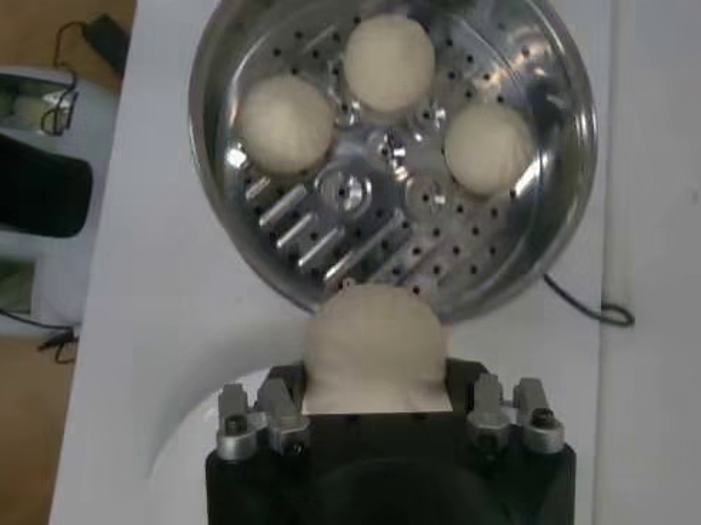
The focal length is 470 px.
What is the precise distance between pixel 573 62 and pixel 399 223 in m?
0.181

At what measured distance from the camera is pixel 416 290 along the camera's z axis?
39.8 centimetres

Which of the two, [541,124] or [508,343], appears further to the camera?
[508,343]

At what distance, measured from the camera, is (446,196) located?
404 millimetres

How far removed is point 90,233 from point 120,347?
0.585 m

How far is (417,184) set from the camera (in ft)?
1.319

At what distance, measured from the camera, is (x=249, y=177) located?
38.9 centimetres

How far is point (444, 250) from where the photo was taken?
15.71 inches

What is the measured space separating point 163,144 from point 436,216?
326 millimetres

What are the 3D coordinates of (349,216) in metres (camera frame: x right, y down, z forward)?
(-0.001, -0.038, 0.394)

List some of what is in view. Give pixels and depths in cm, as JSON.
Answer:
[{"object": "steamer", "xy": [390, 150], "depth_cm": 40.3}]

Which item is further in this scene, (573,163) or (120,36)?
(120,36)

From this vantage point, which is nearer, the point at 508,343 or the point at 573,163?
the point at 573,163

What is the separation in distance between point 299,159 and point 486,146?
14.8 cm

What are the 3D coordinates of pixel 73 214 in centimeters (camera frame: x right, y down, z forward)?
(-56.7, -9.8, 97.7)

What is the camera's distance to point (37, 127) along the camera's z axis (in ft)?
3.607

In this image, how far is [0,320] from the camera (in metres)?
1.000

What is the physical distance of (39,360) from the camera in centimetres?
120.3
